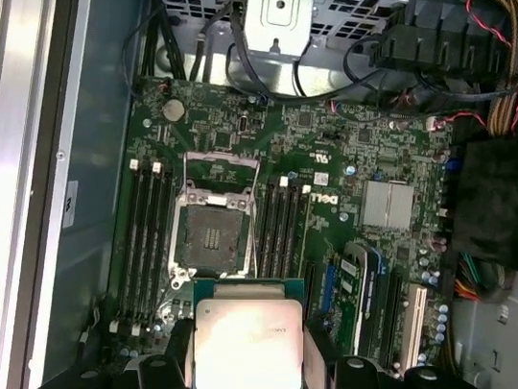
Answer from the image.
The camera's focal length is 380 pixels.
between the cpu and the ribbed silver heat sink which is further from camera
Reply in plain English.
The more distant is the ribbed silver heat sink.
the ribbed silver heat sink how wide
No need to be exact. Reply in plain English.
Roughly 0.05 m.
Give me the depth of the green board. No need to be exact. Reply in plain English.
I'd say 0.36 m.
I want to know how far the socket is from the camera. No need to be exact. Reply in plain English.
Looks like 0.36 m.
